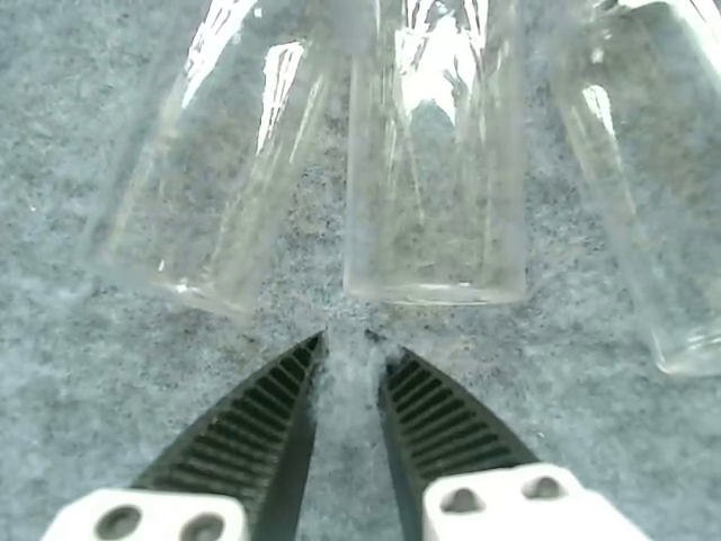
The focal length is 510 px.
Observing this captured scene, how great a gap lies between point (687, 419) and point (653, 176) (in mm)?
65

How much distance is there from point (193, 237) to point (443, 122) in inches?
3.06

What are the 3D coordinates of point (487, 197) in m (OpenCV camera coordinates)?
(0.035, -0.020, 0.140)

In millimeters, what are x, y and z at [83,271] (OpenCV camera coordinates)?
(-79, 0, 146)

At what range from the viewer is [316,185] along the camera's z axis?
0.144 metres

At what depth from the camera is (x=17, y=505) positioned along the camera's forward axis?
0.140m

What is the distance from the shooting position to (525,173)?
0.462ft

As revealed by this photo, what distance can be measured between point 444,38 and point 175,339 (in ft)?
0.374

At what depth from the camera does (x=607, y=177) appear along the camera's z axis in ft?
0.458

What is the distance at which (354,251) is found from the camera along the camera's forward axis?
0.141 meters

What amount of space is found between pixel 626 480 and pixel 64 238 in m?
0.167

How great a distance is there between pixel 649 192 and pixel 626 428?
0.208ft

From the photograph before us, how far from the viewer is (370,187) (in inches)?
5.62

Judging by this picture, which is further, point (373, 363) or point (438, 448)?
point (373, 363)

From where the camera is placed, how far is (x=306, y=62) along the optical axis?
0.147 m

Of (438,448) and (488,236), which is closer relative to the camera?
(438,448)

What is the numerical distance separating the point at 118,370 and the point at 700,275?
160mm

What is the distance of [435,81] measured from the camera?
14.4 centimetres

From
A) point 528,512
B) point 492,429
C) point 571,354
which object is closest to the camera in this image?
point 528,512

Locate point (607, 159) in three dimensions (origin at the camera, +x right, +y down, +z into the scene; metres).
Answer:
(0.068, -0.030, 0.140)

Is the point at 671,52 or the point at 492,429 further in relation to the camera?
the point at 671,52

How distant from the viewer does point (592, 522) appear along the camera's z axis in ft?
0.225

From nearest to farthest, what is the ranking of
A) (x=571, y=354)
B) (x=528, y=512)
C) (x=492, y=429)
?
(x=528, y=512)
(x=492, y=429)
(x=571, y=354)
